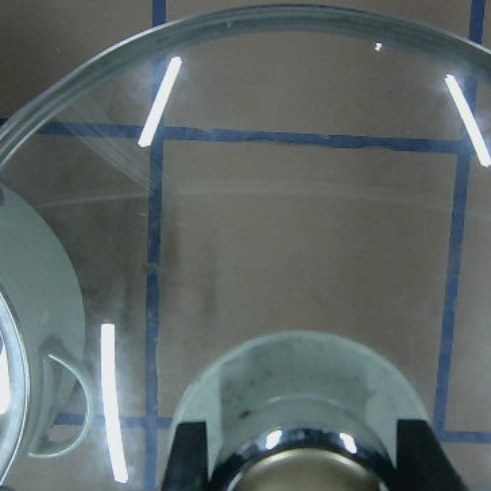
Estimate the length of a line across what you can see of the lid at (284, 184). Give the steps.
Physical span ~ 12.3 cm
Edges: (276, 6), (298, 474)
Span in the image = sqrt((298 - 276)**2 + (474 - 6)**2) = 469 px
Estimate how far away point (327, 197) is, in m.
0.484
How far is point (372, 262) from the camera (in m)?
0.493
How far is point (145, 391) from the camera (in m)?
0.507
